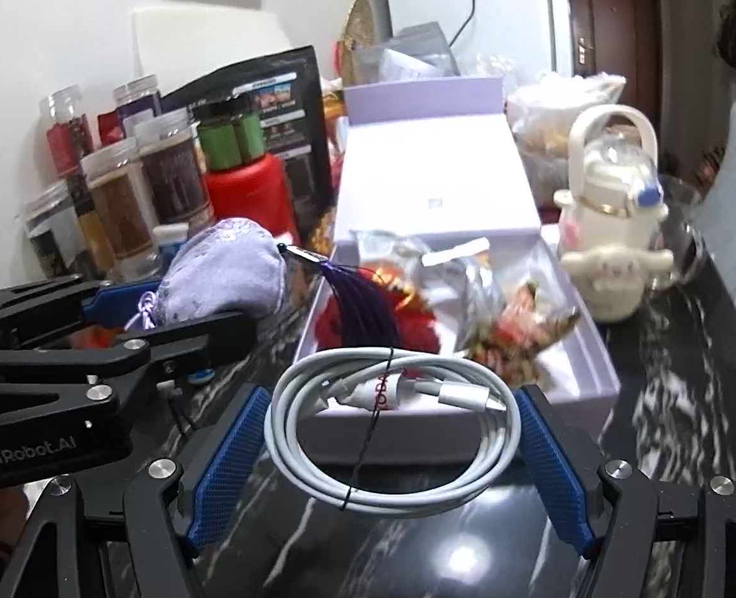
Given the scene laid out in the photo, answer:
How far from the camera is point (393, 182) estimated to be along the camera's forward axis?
1.455ft

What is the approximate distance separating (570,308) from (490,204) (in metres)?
0.156

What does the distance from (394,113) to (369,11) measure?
40.5 centimetres

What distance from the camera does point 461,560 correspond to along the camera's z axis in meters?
0.194

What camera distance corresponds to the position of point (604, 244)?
0.904 feet

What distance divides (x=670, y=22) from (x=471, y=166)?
12.104 feet

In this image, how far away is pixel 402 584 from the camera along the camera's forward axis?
0.188 meters

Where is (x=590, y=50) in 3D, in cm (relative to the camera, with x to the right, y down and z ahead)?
(204.6, -231.0, 266.9)

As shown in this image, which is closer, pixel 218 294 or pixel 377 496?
pixel 377 496

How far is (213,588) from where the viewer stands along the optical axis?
0.191 meters

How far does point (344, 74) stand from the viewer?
2.161 ft

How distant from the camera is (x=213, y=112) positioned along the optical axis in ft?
1.140

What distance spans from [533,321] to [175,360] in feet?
0.755

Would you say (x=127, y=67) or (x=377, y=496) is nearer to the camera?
(x=377, y=496)

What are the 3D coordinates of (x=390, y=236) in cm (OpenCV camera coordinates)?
(2.2, -6.1, 38.2)

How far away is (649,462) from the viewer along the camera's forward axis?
8.21 inches

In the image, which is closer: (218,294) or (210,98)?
(218,294)
